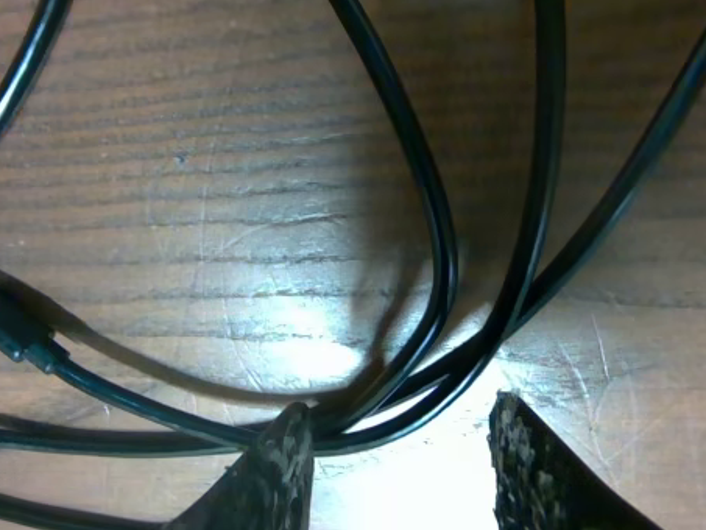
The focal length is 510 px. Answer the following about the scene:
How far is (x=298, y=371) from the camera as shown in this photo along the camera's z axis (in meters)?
0.122

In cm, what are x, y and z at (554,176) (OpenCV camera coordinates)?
(4.0, -1.7, 9.7)

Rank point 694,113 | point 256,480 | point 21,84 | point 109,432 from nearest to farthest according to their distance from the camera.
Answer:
1. point 256,480
2. point 694,113
3. point 21,84
4. point 109,432

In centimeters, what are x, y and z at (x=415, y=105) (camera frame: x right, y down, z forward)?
(1.2, -3.1, 9.8)

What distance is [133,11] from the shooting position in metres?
0.102

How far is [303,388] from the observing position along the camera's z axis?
0.404ft

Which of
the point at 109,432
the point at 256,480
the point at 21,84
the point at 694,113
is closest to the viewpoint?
the point at 256,480

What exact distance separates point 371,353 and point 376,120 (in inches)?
2.03

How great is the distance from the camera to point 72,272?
124 mm

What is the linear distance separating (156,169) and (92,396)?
0.207 feet

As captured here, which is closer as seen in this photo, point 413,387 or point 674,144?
point 674,144

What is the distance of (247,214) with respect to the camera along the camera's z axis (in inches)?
4.38

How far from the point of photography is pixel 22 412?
0.463 ft

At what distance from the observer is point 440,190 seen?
10.1cm

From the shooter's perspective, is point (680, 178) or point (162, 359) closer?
point (680, 178)

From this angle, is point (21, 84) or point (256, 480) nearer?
point (256, 480)

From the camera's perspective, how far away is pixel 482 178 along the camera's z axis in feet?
0.327

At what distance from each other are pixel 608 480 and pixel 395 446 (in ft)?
0.172

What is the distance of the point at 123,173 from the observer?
4.46 inches

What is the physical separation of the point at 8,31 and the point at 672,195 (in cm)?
13.7

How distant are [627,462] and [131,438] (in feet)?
0.412

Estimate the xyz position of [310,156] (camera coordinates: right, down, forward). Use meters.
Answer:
(-0.008, -0.022, 0.105)
